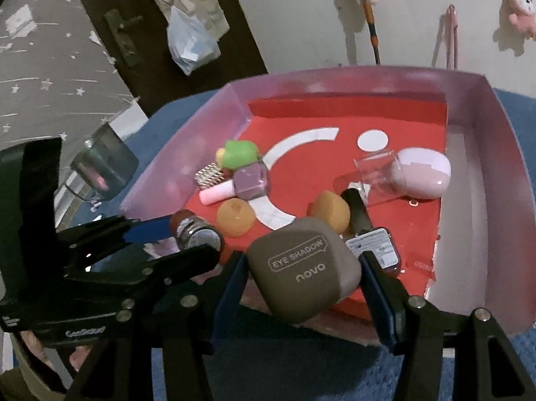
Input: How much is the width of the brown compact in centimeters? No need to be exact. Use a full sentence.
Output: Edge to edge, the brown compact spans 5 centimeters.
